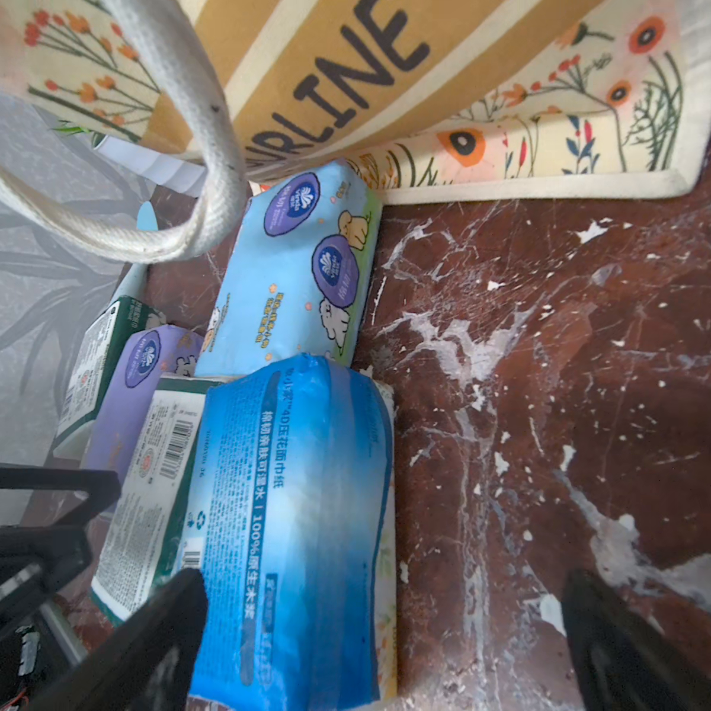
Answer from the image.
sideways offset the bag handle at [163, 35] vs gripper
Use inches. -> 2.2 inches to the left.
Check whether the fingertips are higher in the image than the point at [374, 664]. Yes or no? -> Yes.
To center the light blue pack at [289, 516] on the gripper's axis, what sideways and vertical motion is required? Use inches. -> 1.4 inches to the left / 1.4 inches down.
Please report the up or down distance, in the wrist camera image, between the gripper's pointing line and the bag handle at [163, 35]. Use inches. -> 4.4 inches up.
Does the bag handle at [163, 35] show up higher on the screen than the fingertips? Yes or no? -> Yes.
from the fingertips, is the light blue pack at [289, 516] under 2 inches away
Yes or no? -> No.
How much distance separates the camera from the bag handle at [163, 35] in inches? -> Roughly 4.0 inches.
